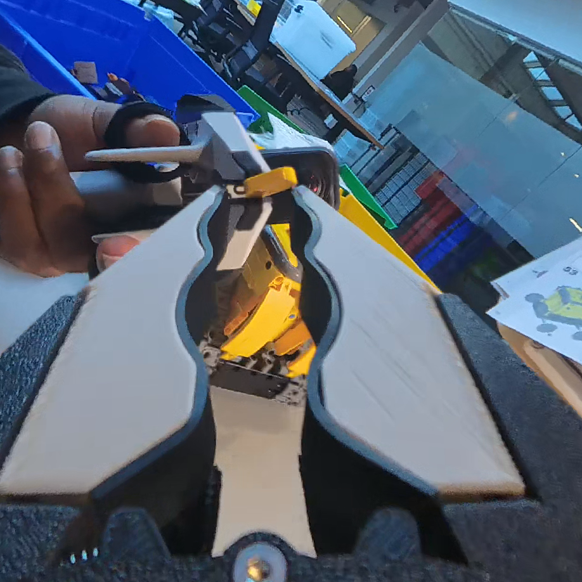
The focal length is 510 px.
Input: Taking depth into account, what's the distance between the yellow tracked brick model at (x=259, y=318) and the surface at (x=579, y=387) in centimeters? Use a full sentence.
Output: In the real scene, the yellow tracked brick model at (x=259, y=318) and the surface at (x=579, y=387) are separated by 29.6 centimetres, point to point.
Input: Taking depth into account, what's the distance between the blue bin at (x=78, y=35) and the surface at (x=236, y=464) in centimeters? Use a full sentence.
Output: In the real scene, the blue bin at (x=78, y=35) and the surface at (x=236, y=464) are separated by 52.9 centimetres, point to point.
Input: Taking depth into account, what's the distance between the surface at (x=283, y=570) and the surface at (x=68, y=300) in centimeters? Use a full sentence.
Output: In the real scene, the surface at (x=283, y=570) and the surface at (x=68, y=300) are separated by 6.0 centimetres, point to point.
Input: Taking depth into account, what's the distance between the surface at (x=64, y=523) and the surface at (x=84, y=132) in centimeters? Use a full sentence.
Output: In the real scene, the surface at (x=64, y=523) and the surface at (x=84, y=132) are separated by 21.1 centimetres, point to point.
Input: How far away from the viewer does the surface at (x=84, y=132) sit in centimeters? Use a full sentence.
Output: The surface at (x=84, y=132) appears at a camera distance of 23.0 centimetres.
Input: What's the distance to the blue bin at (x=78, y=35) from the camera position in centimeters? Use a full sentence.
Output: Looking through the camera, the blue bin at (x=78, y=35) is about 57.5 centimetres away.
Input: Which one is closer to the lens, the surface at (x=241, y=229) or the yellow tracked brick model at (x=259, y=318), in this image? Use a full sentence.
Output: In the depth comparison of the surface at (x=241, y=229) and the yellow tracked brick model at (x=259, y=318), the closer one is the surface at (x=241, y=229).
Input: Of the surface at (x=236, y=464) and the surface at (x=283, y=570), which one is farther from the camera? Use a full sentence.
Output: Of the surface at (x=283, y=570) and the surface at (x=236, y=464), the camera is farther from the surface at (x=236, y=464).
